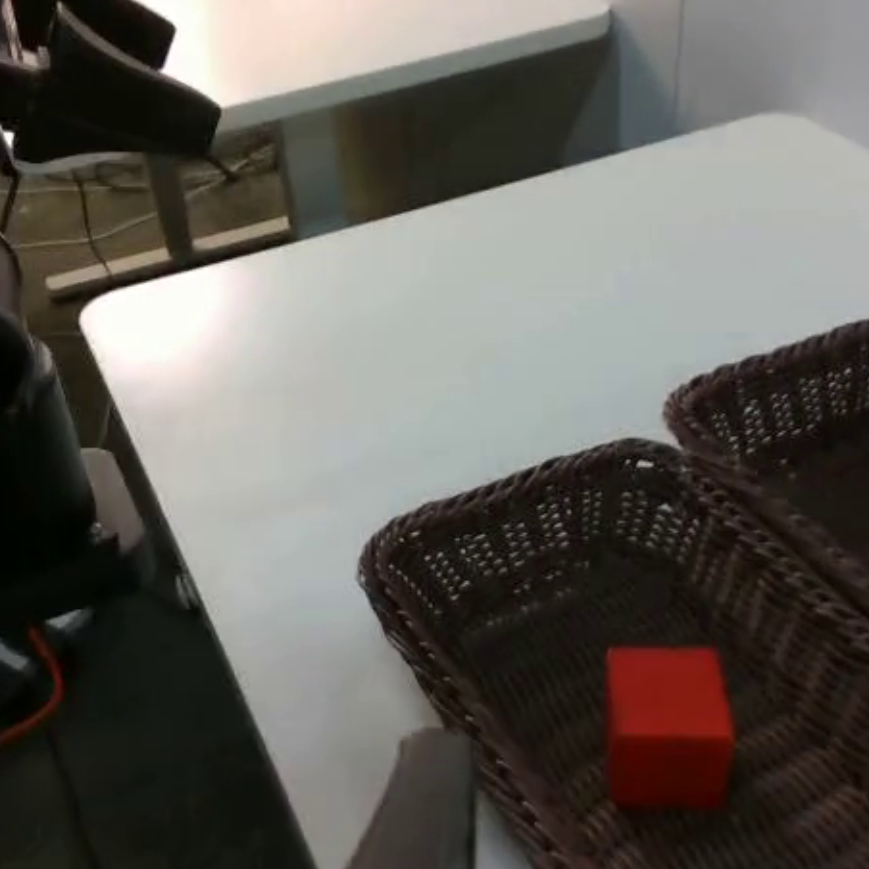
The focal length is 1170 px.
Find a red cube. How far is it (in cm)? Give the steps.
Location: (670, 710)
Endpoints: (670, 648), (670, 806)
Span in the image = 806 − 648 = 158 px
Real span ≈ 6.8 cm
Distance = focal length × real span ÷ span in the image = 1170 × 6.8 ÷ 158 = 50.4 cm
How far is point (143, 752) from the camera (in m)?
1.539
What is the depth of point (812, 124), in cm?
109.6
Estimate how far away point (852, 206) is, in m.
0.966
